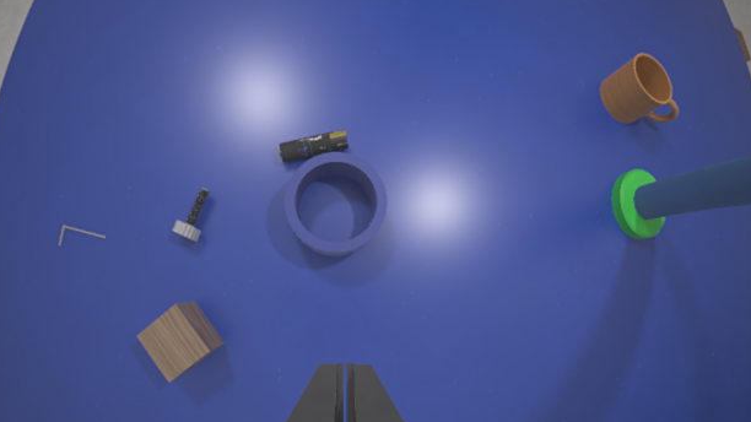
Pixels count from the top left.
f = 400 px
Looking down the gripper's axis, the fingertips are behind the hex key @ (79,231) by 11.8 inches.
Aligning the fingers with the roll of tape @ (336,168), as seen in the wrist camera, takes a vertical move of 1.2 inches up.
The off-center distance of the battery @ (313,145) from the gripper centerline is 1.3 inches to the left.
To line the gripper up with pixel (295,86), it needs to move 2.3 inches to the left.
